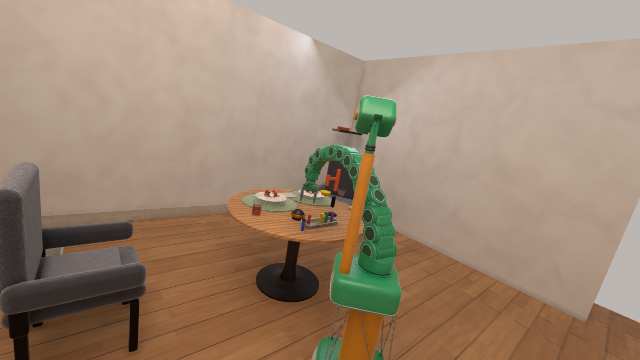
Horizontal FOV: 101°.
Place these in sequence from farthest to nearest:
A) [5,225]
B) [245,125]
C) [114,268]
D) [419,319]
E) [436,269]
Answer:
[245,125]
[436,269]
[419,319]
[114,268]
[5,225]

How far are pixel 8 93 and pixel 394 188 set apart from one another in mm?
4575

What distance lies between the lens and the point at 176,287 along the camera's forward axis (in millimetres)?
2186

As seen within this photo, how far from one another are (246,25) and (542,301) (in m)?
4.826

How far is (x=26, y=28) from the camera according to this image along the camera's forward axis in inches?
90.73

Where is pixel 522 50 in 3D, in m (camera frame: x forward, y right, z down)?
(3.097, 2.359, -1.509)

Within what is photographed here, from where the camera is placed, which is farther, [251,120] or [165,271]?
[251,120]

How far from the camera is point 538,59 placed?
2.987m

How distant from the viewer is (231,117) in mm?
3628

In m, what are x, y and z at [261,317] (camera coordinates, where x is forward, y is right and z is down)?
(2.025, -0.446, 1.048)

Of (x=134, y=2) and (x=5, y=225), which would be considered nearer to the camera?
(x=5, y=225)

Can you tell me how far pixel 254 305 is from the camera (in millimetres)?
2138

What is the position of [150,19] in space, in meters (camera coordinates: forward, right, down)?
(2.813, -1.794, -1.699)

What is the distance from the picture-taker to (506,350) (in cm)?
213.0

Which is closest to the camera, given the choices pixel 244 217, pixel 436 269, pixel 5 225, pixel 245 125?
pixel 5 225

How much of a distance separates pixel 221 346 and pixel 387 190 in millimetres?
3436

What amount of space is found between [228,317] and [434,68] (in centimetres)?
403.1

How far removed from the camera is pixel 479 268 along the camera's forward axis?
11.325 ft

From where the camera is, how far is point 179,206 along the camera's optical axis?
11.508 ft

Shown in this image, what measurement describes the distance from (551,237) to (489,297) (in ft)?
3.124

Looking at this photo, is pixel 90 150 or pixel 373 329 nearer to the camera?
pixel 373 329

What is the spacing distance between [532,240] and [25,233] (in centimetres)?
418.7

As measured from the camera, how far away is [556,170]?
287.6 cm
